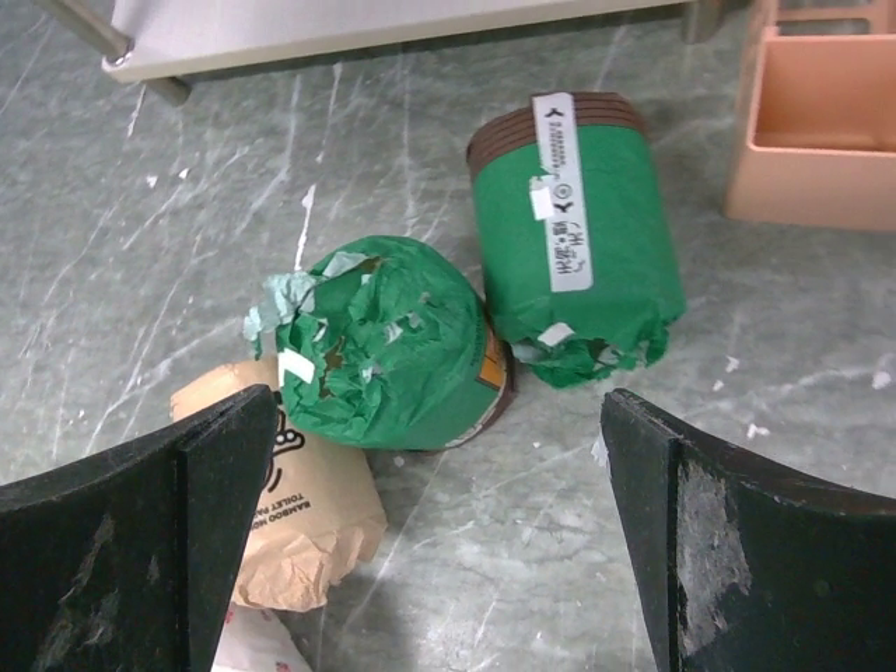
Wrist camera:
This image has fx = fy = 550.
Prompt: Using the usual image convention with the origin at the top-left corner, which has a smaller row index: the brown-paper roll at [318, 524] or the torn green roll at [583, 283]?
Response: the torn green roll

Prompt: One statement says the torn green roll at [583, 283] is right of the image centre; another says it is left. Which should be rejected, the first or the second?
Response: the second

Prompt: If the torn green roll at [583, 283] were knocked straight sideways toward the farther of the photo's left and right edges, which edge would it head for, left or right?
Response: left

